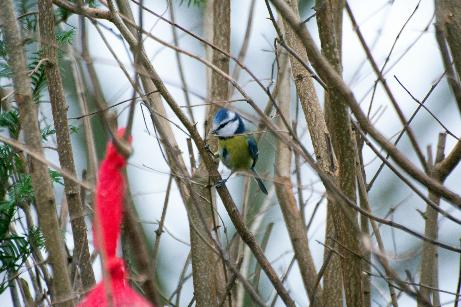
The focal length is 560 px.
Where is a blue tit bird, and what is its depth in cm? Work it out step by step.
Location: (235, 144)
Endpoints: (220, 108), (266, 194)
Size in pixels = √((266 - 220)² + (194 - 108)²) = 98 px
Actual size ≈ 12.3 cm
Depth = focal length × actual size / size in pixels = 560 × 12.3 / 98 = 70.3 cm
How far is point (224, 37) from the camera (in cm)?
56.2
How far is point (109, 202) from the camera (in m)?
0.353
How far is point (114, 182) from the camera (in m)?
0.354
